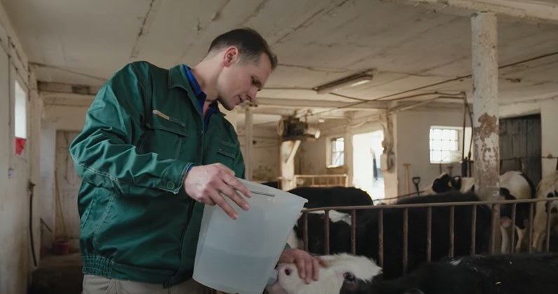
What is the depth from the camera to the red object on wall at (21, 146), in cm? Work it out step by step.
Opposite edges: (21, 137), (18, 155)
Actual size across the view ≈ 17.3 cm
Size in the image = √((21 - 18)² + (155 - 137)²) = 18 px
Focal length ≈ 460 px
Depth = focal length × actual size / size in the image = 460 × 17.3 / 18 = 442.1 cm
